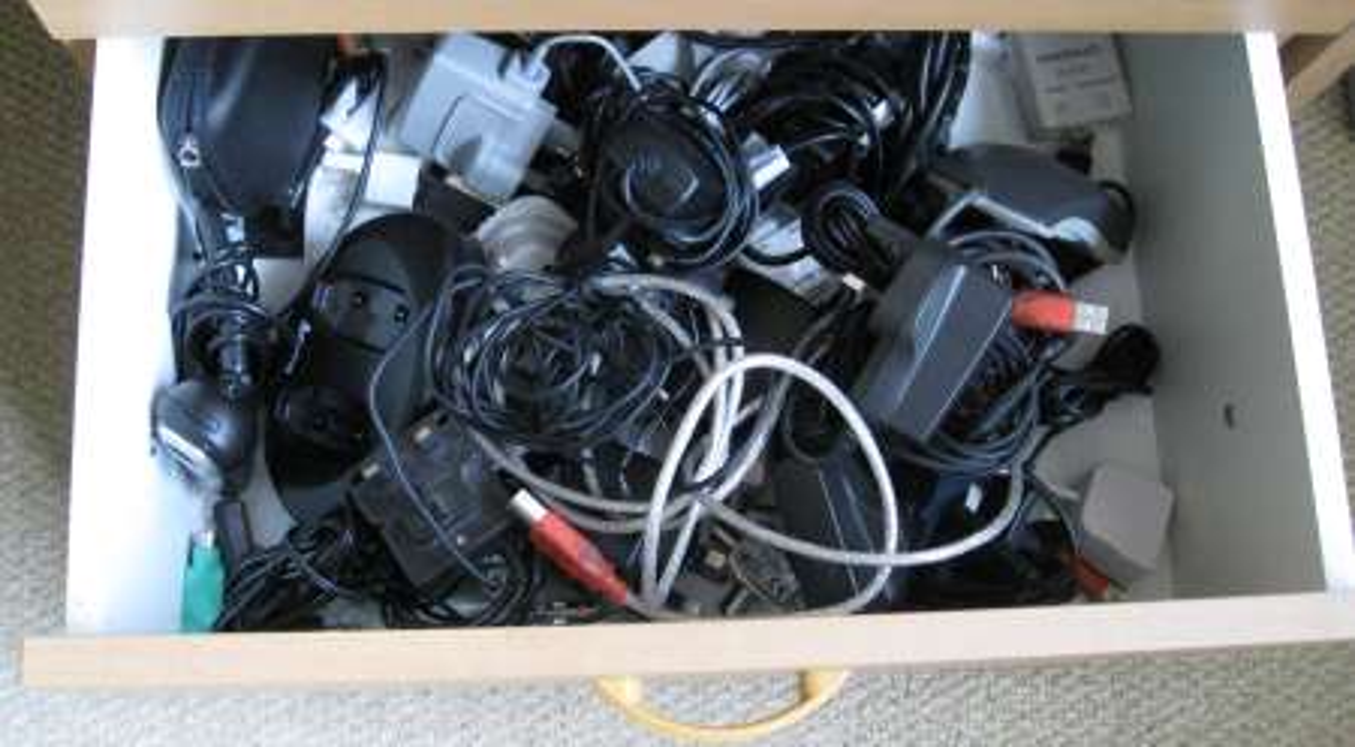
What is the depth value of the white power adapter located at (480, 112), in m?
Answer: ~1.008 metres
What distance separates the cable connector located at (570, 549) from the camera, in m?
Answer: ~0.949 metres
At what distance from the camera does the black pouch located at (245, 131) appear, in m?
Answer: ~0.984 metres
Checking: how far is pixel (1338, 197) from my camera right now, in m?
Answer: ~1.186 metres
Find the distance between pixel (411, 320) and the camera. [m]
Answer: ~0.970 metres
What's the distance to pixel (227, 152) from the camera position, in m?
Answer: ~0.977 metres
